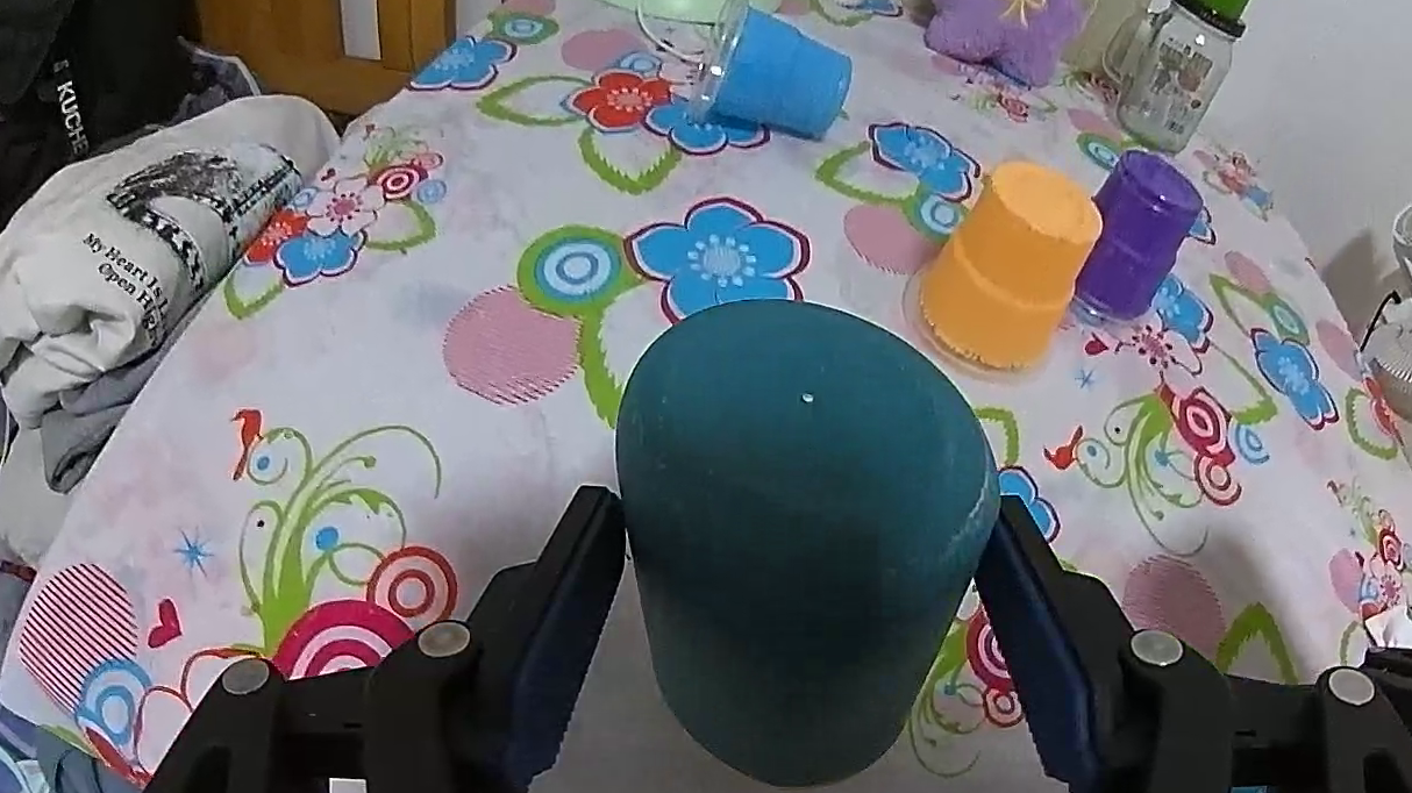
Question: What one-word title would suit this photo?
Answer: Cups

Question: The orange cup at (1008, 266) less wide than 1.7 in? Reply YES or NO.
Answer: NO

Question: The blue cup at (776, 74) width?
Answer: 3.2 in

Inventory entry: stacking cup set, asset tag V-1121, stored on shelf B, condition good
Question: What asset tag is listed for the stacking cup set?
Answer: V-1121

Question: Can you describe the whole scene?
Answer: A gripper holds a dark teal, cup-shaped object above a surface covered with a bright floral cloth. Orange, purple and blue cups rest on the cloth, with a purple plush toy and a glass jar with a handle farther back. Folded clothing lies off to the left.

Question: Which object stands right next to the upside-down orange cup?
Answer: A purple cup stands right next to it.

